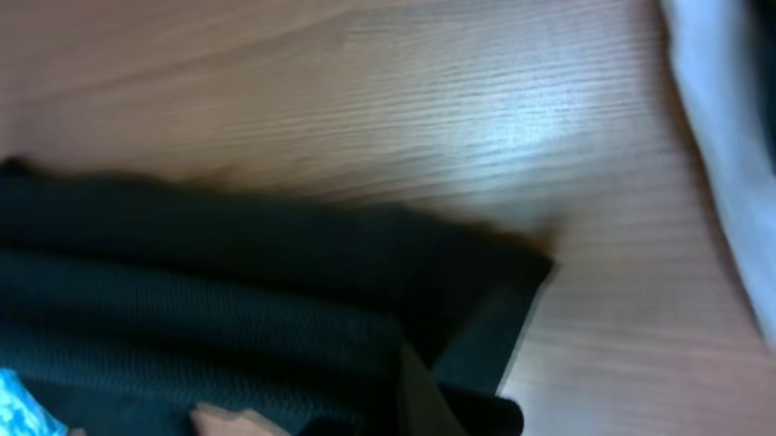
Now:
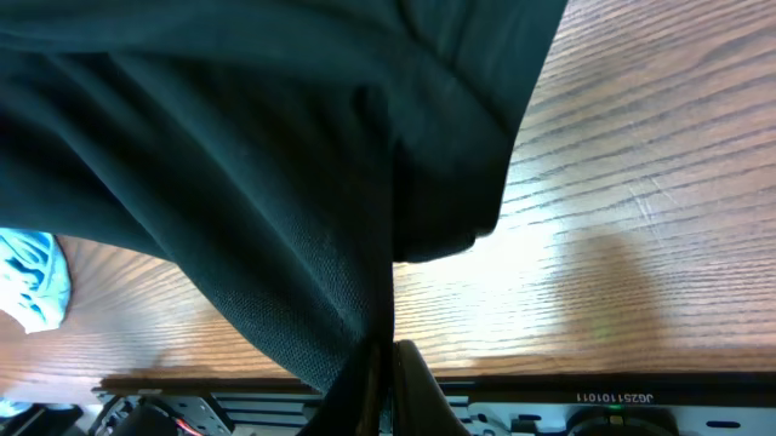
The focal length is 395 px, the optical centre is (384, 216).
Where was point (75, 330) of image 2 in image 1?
out of view
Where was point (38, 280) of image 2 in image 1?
out of view
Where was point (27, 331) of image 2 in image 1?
out of view
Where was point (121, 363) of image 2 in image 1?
out of view
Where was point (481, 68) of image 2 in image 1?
out of view
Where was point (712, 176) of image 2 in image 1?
out of view
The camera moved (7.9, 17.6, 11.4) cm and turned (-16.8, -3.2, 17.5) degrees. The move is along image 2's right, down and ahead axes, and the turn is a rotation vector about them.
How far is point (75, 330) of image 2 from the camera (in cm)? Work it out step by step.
In image 1: out of view, so can't triangulate
Depth ≈ 51.6 cm
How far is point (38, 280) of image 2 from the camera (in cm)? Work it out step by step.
In image 1: out of view, so can't triangulate
Depth ≈ 45.0 cm
